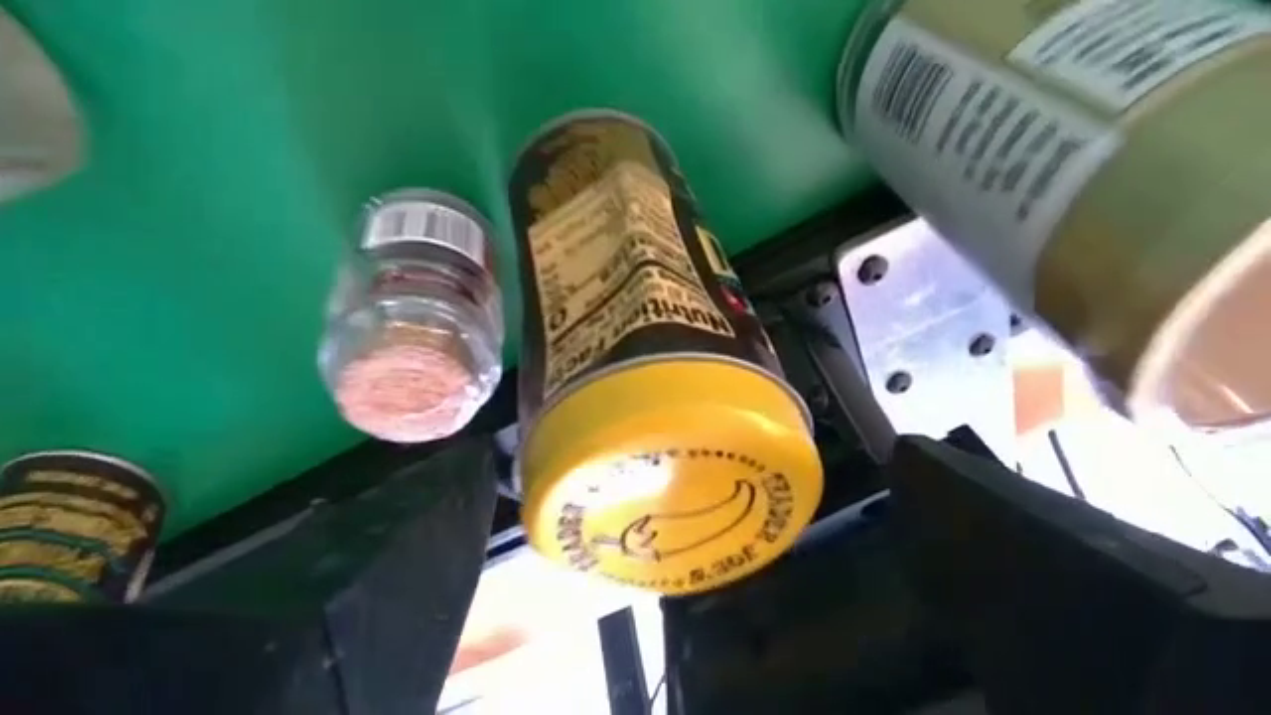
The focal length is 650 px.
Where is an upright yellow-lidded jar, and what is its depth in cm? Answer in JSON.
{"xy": [666, 457], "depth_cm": 9.1}
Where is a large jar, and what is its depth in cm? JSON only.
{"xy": [1073, 159], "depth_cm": 10.0}
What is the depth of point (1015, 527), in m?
0.079
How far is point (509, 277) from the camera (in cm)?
18.8
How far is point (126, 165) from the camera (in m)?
0.154
